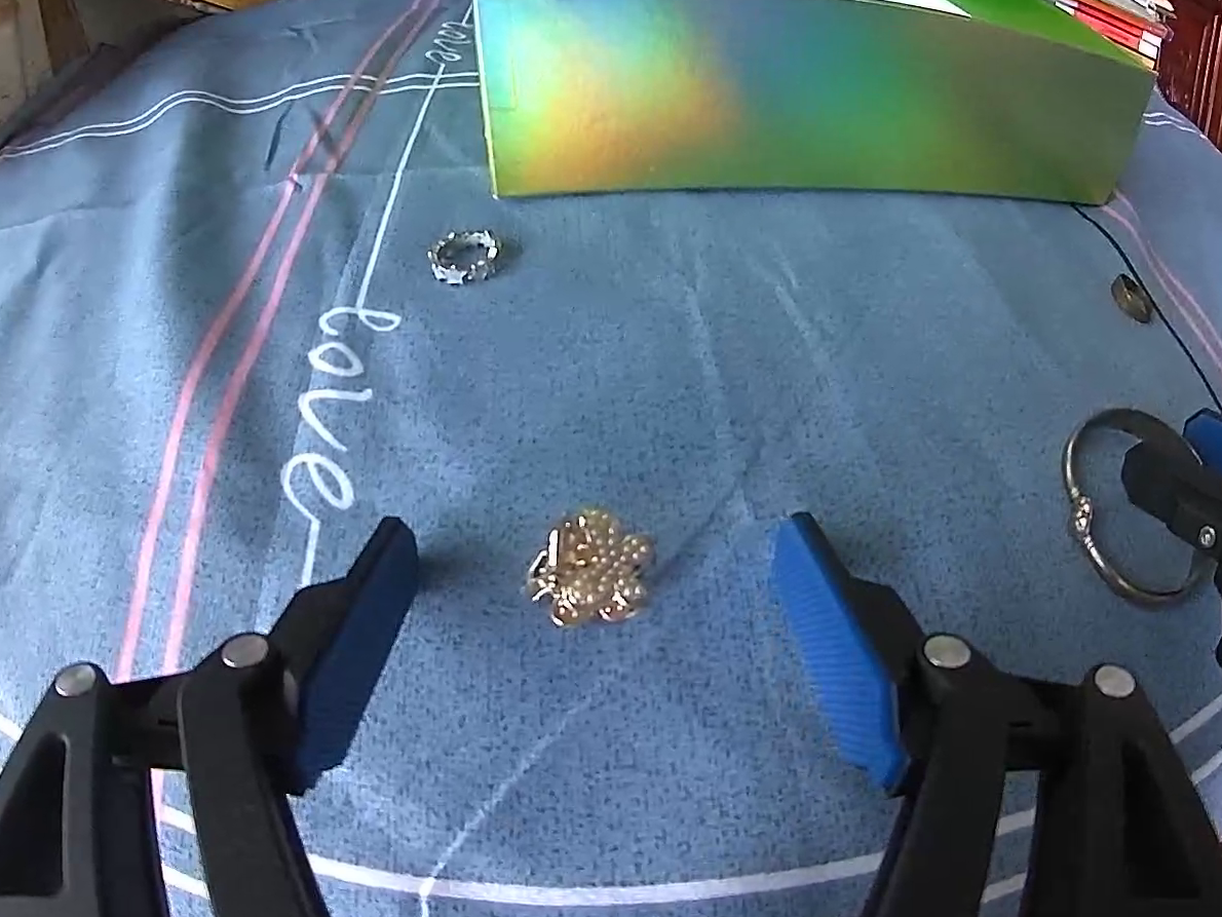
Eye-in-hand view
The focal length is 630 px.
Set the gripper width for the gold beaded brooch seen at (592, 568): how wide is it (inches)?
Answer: About 0.8in.
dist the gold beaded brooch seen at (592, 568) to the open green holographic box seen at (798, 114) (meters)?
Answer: About 0.154m.
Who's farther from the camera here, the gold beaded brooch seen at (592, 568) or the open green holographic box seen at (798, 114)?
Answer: The open green holographic box.
